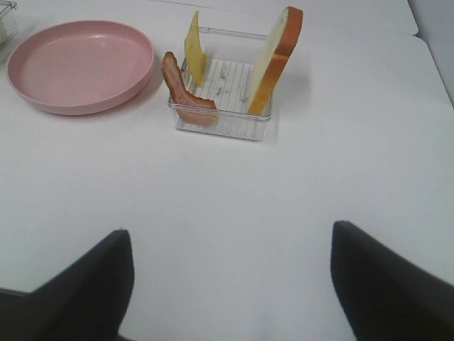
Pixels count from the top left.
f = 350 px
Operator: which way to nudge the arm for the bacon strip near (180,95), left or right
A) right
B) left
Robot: B
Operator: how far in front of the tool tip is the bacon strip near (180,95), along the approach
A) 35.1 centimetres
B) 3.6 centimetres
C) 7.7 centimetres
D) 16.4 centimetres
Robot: A
